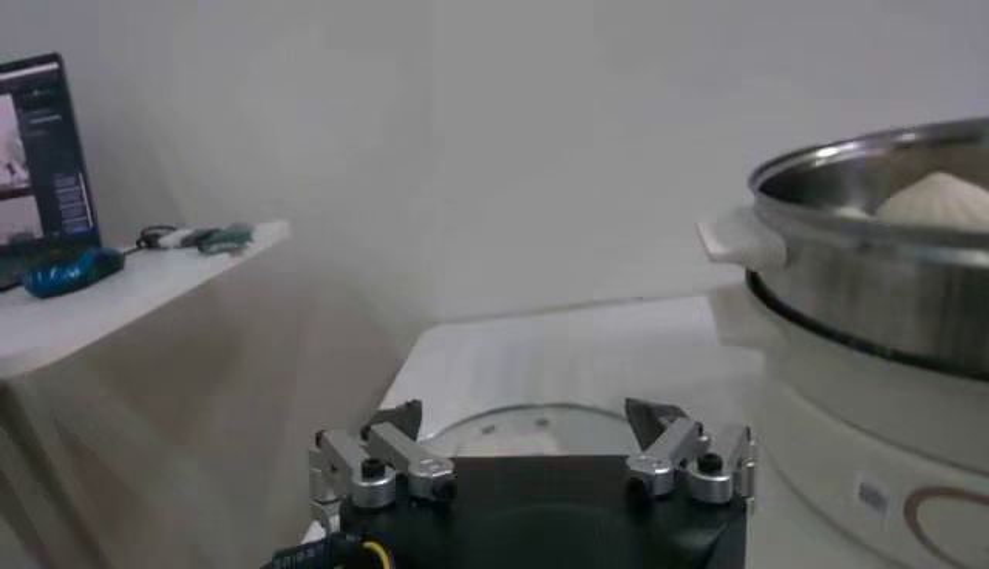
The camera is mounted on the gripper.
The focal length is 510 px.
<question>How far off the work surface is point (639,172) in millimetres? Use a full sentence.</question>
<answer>Measured up from the work surface, point (639,172) is at 180 mm.</answer>
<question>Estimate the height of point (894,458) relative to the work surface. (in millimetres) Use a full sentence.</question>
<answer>Measured up from the work surface, point (894,458) is at 84 mm.</answer>
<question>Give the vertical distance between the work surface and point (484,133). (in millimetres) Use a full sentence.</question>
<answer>Measured up from the work surface, point (484,133) is at 258 mm.</answer>
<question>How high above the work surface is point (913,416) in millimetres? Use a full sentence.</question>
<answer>Relative to the work surface, the height of point (913,416) is 116 mm.</answer>
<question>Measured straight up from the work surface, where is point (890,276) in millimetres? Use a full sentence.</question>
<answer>Relative to the work surface, the height of point (890,276) is 189 mm.</answer>
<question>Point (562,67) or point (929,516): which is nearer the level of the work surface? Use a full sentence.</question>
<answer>The one that's lower is point (929,516).</answer>
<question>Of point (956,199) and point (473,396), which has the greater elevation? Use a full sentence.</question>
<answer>Of point (956,199) and point (473,396), point (956,199) is higher.</answer>
